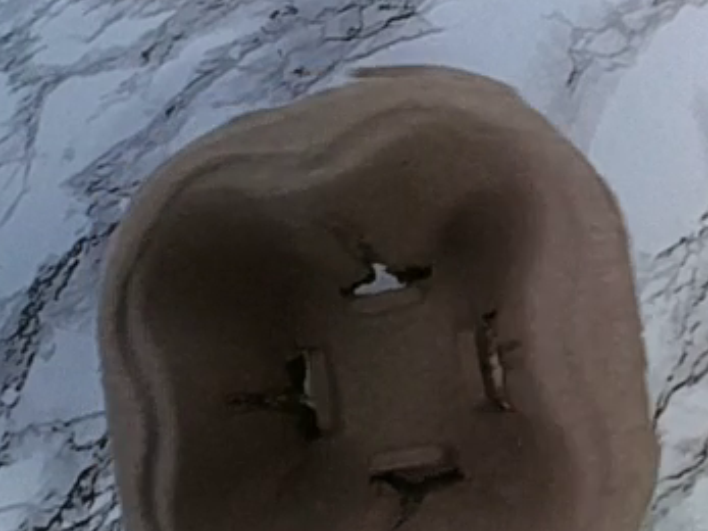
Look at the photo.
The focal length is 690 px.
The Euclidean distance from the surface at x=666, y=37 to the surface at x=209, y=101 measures 13.5 cm.
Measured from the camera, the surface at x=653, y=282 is 17.2 cm away.
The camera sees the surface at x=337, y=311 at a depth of 15.8 cm.
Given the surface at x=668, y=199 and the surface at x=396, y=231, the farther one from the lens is the surface at x=668, y=199.
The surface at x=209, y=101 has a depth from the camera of 19.6 cm.
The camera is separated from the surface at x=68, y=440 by 18.4 cm.
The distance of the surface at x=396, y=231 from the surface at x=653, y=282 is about 7.6 cm.
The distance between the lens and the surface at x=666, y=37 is 18.4 cm.
